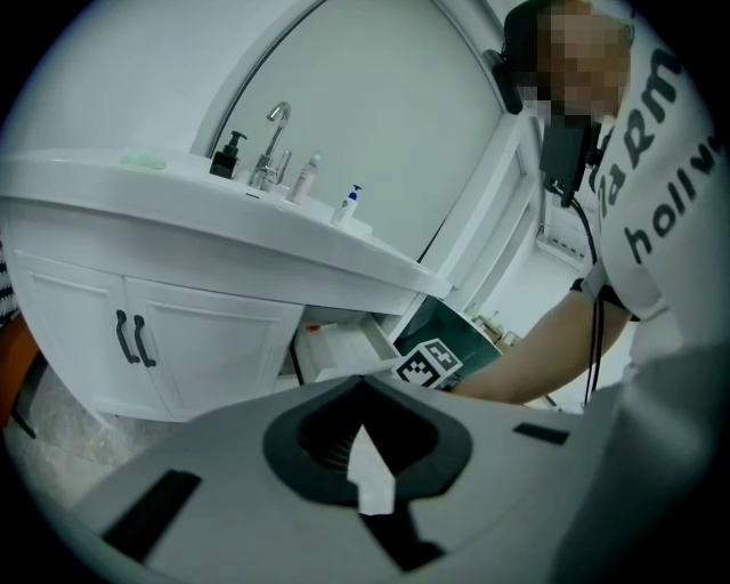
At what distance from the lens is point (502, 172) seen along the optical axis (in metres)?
1.09

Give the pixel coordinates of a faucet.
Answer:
(270, 142)

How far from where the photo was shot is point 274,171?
42.5 cm

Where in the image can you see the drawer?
[341, 349]

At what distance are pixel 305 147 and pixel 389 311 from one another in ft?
2.67

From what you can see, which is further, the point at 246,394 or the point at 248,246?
the point at 246,394

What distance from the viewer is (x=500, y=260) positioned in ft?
7.85

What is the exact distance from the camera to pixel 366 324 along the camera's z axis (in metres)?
0.53

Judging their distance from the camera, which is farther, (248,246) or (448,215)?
(448,215)

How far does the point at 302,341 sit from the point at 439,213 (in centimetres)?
142.0

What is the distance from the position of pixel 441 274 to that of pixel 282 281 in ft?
4.69

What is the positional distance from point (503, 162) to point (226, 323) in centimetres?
203.0

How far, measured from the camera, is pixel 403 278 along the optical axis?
336 millimetres

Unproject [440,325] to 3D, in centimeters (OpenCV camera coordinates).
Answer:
(44.5, 19.0, 93.9)

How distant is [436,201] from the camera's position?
118.6 centimetres

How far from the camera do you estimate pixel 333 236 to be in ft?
0.70

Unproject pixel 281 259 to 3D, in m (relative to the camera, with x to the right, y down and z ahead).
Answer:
(-0.117, -0.048, 0.228)

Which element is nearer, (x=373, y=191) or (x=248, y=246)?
(x=248, y=246)

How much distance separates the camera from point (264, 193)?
0.45m
